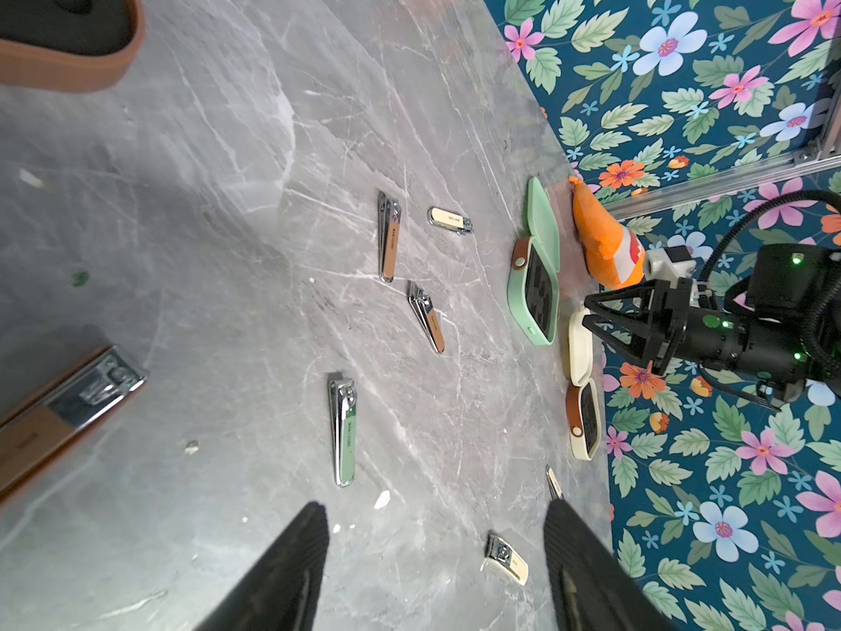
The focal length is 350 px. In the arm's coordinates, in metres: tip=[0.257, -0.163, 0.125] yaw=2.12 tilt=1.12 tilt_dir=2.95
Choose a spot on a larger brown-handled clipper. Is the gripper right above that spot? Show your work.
Larger brown-handled clipper: pixel (48, 405)
Going straight down, the gripper lands at: (240, 477)
Offset right in the image ≈ -0.067 m
Offset up in the image ≈ 0.029 m
Image right, in the arm's axes = (cos(yaw), sin(yaw)) = (cos(2.12), sin(2.12)) = (-0.522, 0.853)
Image up, in the arm's axes = (-sin(yaw), cos(yaw)) = (-0.853, -0.522)
Move = offset right × image right + offset up × image up = -0.067 × (-0.522, 0.853) + 0.029 × (-0.853, -0.522) = (0.010, -0.072) m
Goal = tip + move = (0.257, -0.163) + (0.010, -0.072) = (0.267, -0.235) m
Length of the move = √(0.010² + (-0.072)²) = 0.073 m
Lined up (within 0.02 m)? 0.073 ≥ 0.02, so no
